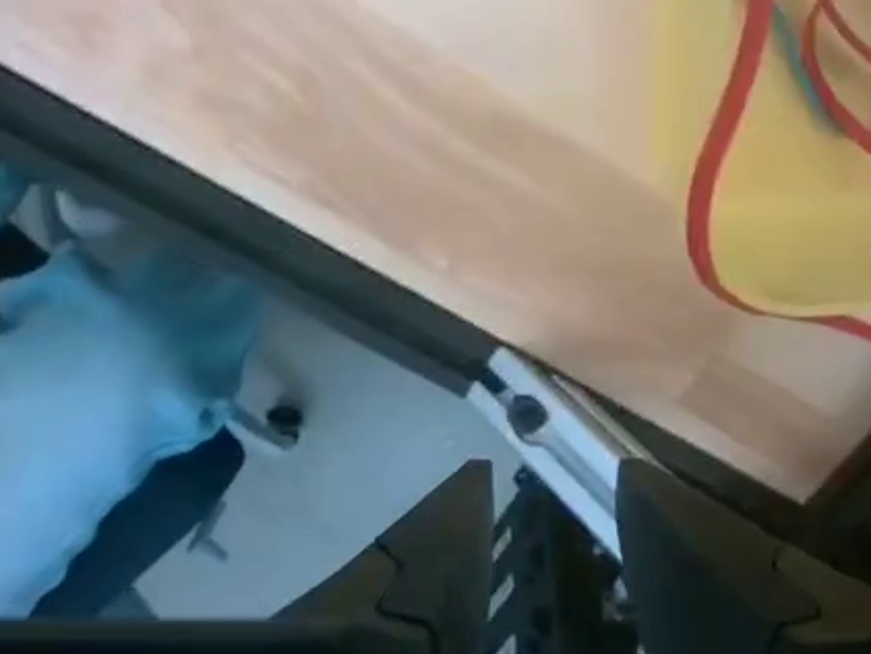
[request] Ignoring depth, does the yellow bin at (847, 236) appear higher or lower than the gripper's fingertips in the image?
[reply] higher
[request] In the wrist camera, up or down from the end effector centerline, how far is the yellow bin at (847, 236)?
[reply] up: 0.026 m
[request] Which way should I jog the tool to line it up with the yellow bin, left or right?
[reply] right
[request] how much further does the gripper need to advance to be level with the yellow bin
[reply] 0.080 m
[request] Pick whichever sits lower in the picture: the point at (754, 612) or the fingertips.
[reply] the point at (754, 612)
